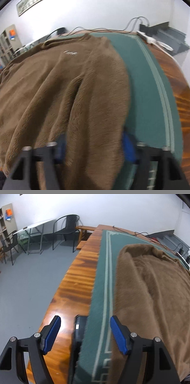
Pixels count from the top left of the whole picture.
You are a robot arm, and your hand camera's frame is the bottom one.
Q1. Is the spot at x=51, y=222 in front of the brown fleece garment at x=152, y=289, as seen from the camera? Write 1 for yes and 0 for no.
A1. 0

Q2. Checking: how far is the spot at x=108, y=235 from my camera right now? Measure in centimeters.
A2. 42.8 centimeters

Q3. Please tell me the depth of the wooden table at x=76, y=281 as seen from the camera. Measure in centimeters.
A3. 20.6 centimeters

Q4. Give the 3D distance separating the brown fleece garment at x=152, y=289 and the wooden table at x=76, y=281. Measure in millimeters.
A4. 186 millimeters

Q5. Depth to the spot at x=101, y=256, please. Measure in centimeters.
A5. 27.3 centimeters

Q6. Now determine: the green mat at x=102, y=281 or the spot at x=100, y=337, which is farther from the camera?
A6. the green mat at x=102, y=281

